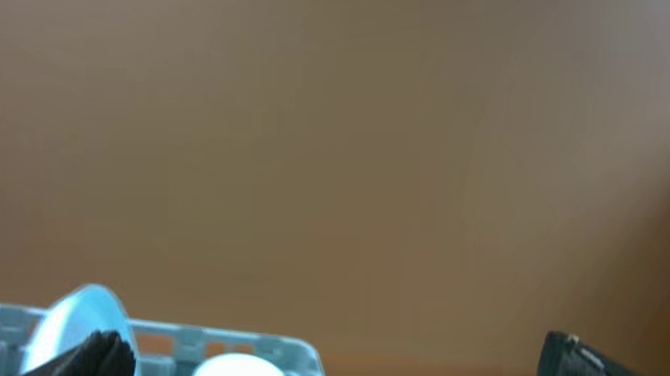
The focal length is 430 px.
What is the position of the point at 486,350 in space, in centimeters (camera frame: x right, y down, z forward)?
(27.7, 29.7, 76.1)

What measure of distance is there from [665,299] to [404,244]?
0.580 m

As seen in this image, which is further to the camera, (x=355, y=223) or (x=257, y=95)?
(x=355, y=223)

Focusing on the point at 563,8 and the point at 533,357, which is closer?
the point at 563,8

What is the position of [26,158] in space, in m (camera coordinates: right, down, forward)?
(-0.399, -0.038, 0.546)

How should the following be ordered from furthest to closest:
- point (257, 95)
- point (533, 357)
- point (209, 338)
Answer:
point (533, 357)
point (257, 95)
point (209, 338)

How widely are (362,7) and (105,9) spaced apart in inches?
13.07

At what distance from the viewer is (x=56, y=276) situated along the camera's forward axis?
58.3cm

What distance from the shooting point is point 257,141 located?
1.981 feet

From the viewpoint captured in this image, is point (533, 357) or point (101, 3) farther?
point (533, 357)

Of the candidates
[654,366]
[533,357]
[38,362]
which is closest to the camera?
[38,362]

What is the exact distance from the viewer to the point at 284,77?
0.594 m

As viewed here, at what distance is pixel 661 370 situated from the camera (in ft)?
2.829

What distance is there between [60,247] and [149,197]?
0.138m

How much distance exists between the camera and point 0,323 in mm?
439

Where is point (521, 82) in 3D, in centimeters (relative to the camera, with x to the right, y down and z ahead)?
(29.6, -16.7, 67.5)

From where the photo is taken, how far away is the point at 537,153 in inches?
27.75

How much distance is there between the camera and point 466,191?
690mm

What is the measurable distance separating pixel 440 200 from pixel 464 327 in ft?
0.792

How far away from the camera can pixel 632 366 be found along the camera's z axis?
33.28 inches

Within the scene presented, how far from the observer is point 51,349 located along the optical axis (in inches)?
10.26

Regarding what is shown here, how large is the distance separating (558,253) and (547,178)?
0.474 ft

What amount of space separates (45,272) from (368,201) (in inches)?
18.52
